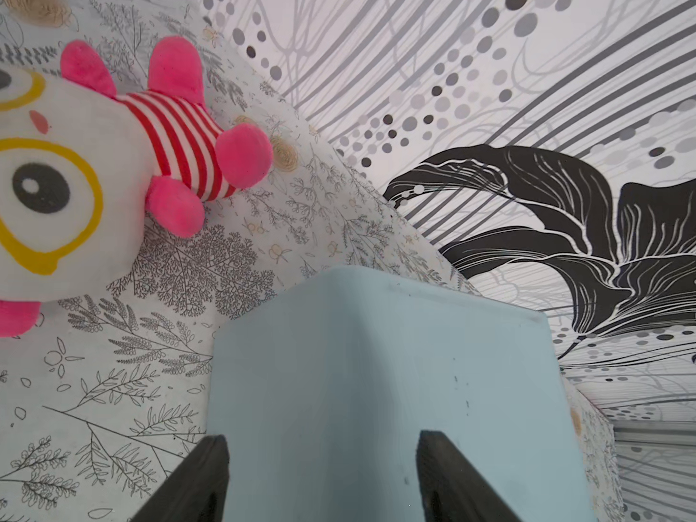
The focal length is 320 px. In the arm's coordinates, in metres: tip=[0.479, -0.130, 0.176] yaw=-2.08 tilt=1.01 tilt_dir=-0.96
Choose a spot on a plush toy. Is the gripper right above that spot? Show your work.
Plush toy: pixel (13, 166)
Going straight down, the gripper lands at: (181, 426)
Offset right in the image ≈ -0.107 m
Offset up in the image ≈ 0.104 m
Image right, in the arm's axes = (cos(yaw), sin(yaw)) = (cos(-2.08), sin(-2.08)) = (-0.487, -0.873)
Image up, in the arm's axes = (-sin(yaw), cos(yaw)) = (0.873, -0.487)
Move = offset right * image right + offset up * image up = -0.107 * (-0.487, -0.873) + 0.104 * (0.873, -0.487) = (0.143, 0.043) m
New position = tip + move = (0.479, -0.130) + (0.143, 0.043) = (0.622, -0.087) m
Distance to move = sqrt(0.143^2 + 0.043^2) = 0.149 m
Lined up (within 0.02 m)? 0.149 >= 0.02, so no
